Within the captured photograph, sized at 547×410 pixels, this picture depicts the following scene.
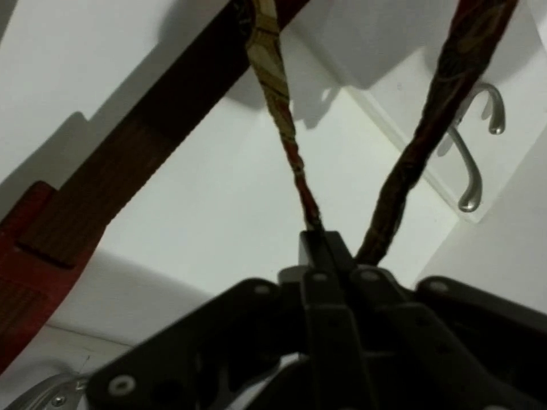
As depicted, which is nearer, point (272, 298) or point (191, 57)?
point (272, 298)

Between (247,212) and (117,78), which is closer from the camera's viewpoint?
(117,78)

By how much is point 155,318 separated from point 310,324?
0.630ft

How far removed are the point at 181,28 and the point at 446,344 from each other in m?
0.18

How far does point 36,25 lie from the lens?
170 mm

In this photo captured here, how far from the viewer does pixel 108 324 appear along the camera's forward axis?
0.25 meters

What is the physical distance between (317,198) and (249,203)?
5.6 cm

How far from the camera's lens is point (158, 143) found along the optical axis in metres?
0.18

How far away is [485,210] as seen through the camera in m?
0.39

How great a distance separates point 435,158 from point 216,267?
0.19 m

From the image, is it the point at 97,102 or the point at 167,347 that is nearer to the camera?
the point at 167,347

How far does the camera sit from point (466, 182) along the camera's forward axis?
14.23 inches

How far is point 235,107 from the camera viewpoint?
0.24m

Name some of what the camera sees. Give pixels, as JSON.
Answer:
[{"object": "brown strap", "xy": [296, 165]}]

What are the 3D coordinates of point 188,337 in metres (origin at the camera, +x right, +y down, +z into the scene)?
(-0.020, 0.032, 0.097)

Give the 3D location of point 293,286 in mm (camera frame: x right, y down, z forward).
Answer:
(6, 25, 131)

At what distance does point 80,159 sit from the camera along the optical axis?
19.9 cm

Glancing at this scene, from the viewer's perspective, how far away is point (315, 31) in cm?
23.4
